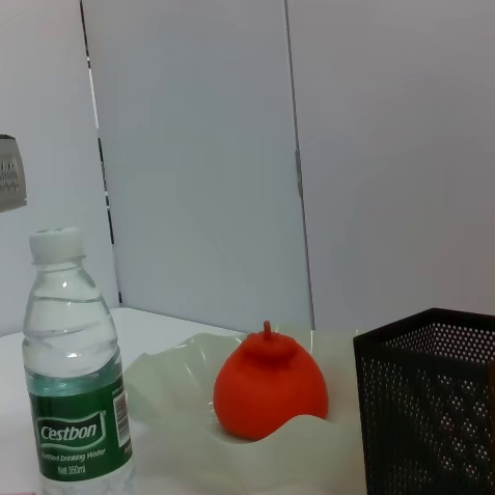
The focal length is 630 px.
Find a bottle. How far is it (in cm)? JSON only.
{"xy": [78, 395], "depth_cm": 37.9}
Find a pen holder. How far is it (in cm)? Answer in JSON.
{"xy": [435, 403], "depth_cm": 29.4}
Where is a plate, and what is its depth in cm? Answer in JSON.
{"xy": [170, 386], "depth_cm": 51.0}
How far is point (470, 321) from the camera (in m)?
0.35
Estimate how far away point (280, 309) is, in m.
0.71
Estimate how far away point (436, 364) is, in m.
0.29
